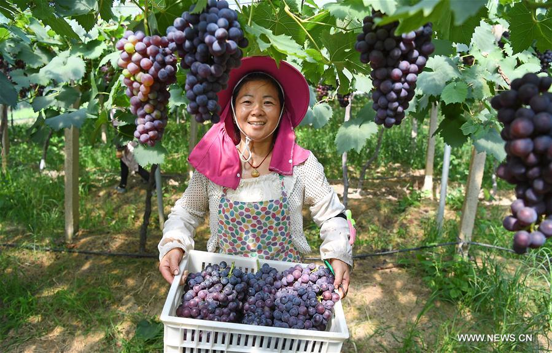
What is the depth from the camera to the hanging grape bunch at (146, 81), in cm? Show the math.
Edge pixels: (127, 31), (153, 145)
Physical size across the line of sight ≈ 26.8 cm
Size in the image = √((153 - 127)² + (145 - 31)²) = 117 px
Focal length ≈ 430 px
Depth = focal length × physical size / size in the image = 430 × 26.8 / 117 = 98.5 cm
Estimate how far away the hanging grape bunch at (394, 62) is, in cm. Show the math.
Edge pixels: (378, 11), (378, 124)
Physical size across the line of sight ≈ 23.4 cm
Size in the image = 124 - 11 = 113 px
Depth = focal length × physical size / size in the image = 430 × 23.4 / 113 = 89.0 cm
